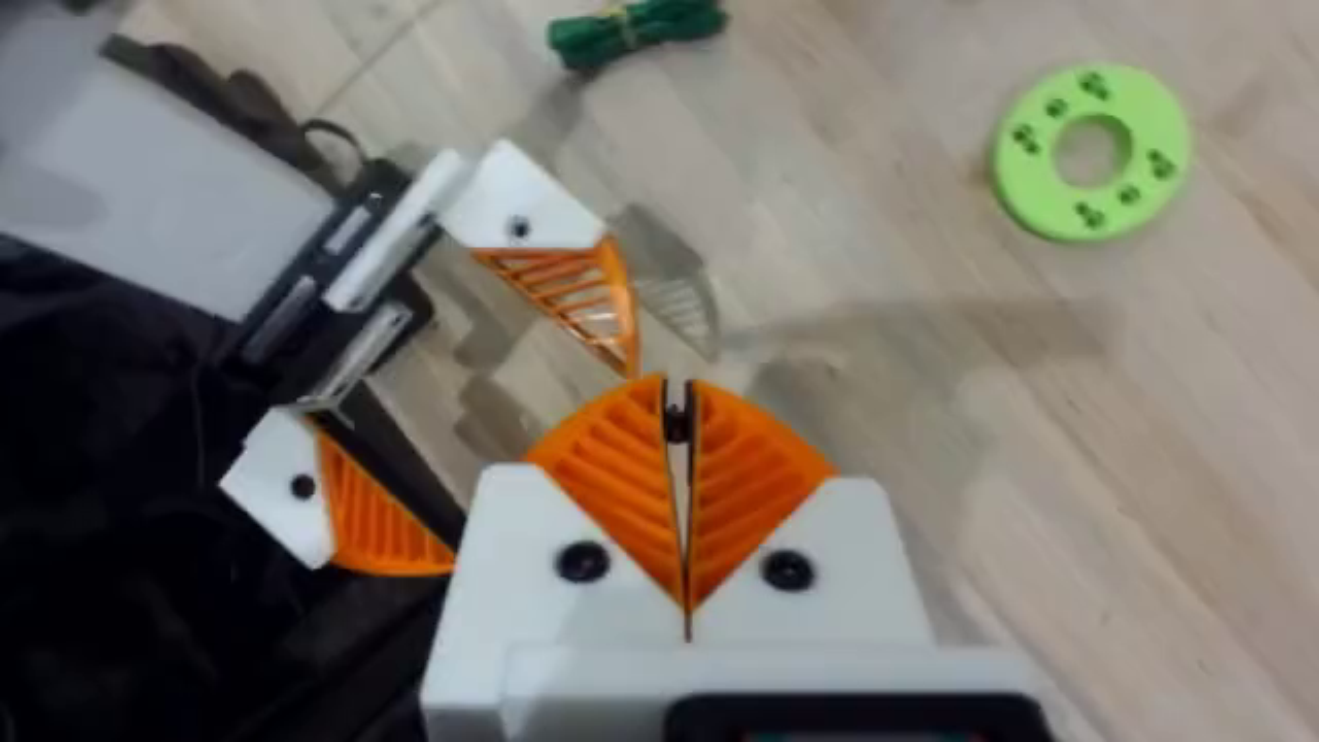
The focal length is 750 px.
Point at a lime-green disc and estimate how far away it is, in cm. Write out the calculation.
Location: (1115, 95)
Edge pixels: (1092, 66), (1092, 240)
Size in pixels = 240 − 66 = 174 px
Physical size ≈ 8.6 cm
Depth = focal length × physical size ÷ size in pixels = 750 × 8.6 ÷ 174 = 37.1 cm
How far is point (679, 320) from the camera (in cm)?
44.4
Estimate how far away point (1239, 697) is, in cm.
40.3
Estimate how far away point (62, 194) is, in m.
0.21
